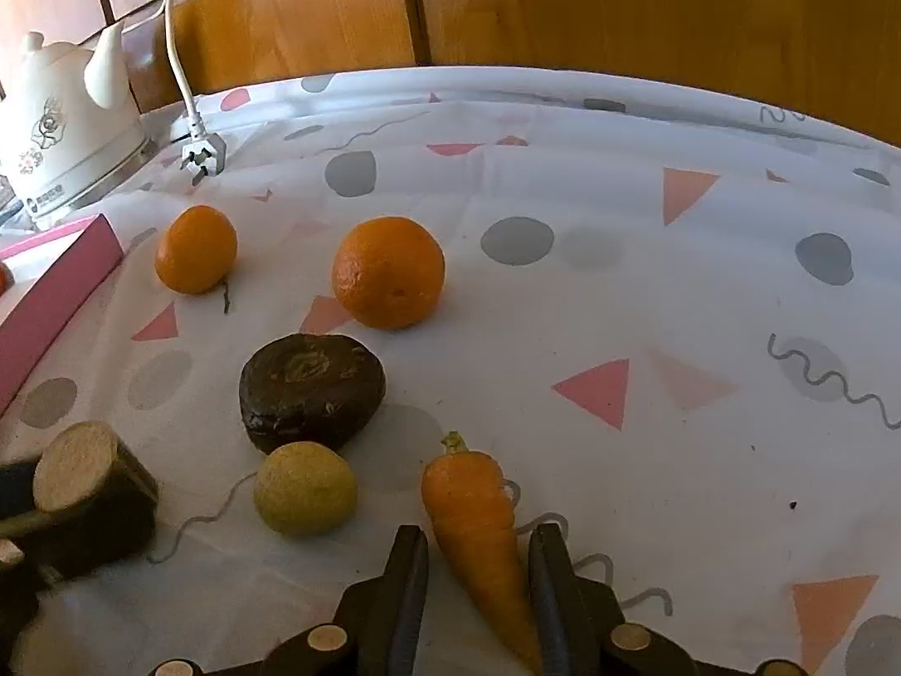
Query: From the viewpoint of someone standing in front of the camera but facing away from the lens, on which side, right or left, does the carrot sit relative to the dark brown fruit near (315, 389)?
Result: Right
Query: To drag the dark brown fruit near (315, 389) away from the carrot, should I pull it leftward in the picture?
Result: Yes
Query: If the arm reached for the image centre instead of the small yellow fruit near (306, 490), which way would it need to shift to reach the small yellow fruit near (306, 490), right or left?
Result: Left
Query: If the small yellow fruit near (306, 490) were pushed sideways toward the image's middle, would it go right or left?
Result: Right
